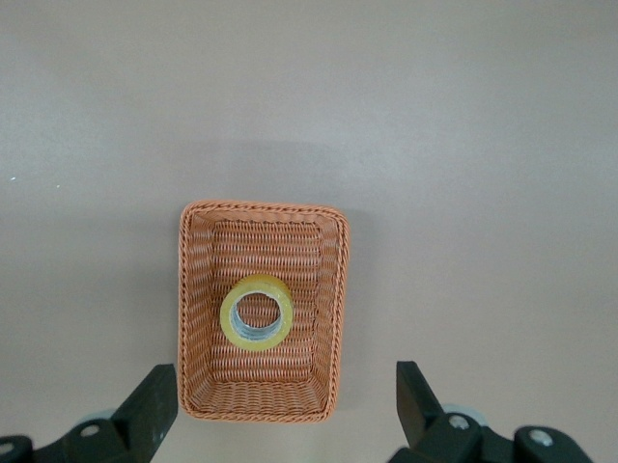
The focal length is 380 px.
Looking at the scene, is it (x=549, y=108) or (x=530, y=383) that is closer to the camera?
(x=549, y=108)

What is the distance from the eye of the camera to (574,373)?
0.639 m

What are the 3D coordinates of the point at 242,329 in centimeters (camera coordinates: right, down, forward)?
(-10.8, 15.3, 59.2)

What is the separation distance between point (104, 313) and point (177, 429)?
23.4cm

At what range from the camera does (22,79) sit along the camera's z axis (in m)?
0.558

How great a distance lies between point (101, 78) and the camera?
560 mm

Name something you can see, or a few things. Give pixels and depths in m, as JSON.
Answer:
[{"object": "tape", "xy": [229, 318], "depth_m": 0.562}]

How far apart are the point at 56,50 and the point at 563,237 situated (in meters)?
0.844

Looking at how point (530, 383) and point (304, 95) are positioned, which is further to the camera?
point (530, 383)

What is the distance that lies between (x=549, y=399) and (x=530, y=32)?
1.995 feet

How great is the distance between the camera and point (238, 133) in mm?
575

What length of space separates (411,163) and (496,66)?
0.195m

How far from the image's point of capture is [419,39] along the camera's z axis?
22.05 inches

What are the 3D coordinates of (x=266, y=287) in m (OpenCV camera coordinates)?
(-0.066, 0.082, 0.561)

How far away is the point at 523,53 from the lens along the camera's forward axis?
565mm

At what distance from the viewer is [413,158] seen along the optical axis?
1.920 feet

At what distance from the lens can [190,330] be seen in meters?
0.568

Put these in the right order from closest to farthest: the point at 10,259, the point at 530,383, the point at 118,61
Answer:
the point at 118,61
the point at 10,259
the point at 530,383
